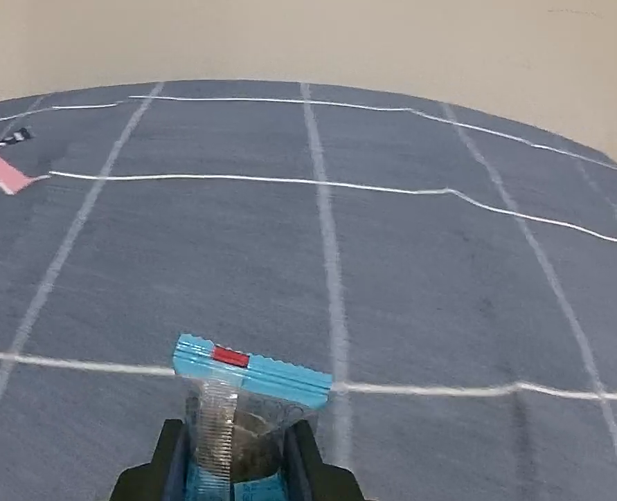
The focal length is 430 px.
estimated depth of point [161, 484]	7.7 cm
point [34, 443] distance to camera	10.7 cm
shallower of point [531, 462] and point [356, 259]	point [531, 462]
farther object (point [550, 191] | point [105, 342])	point [550, 191]
